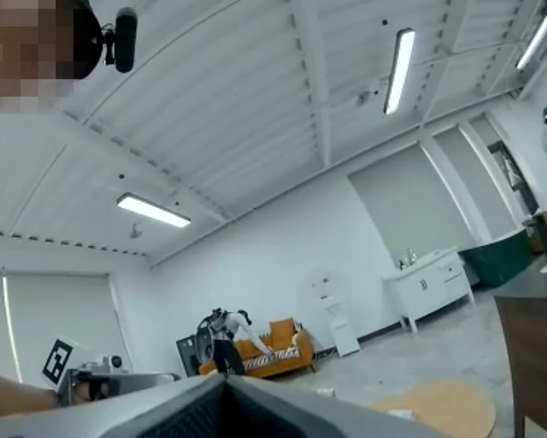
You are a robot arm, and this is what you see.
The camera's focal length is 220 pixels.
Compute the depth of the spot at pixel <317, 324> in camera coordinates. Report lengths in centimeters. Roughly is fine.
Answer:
Looks like 315 centimeters.
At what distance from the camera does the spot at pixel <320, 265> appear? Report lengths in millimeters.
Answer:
The spot at pixel <320, 265> sits about 3240 millimeters away.
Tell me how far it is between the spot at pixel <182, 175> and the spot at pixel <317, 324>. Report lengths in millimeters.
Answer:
I'd say 2863 millimeters.
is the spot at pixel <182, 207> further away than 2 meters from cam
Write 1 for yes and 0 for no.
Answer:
1
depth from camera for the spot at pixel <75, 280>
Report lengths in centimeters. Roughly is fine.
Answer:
Somewhere near 243 centimeters.
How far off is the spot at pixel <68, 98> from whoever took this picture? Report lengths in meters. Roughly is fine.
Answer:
About 1.16 meters from the camera.
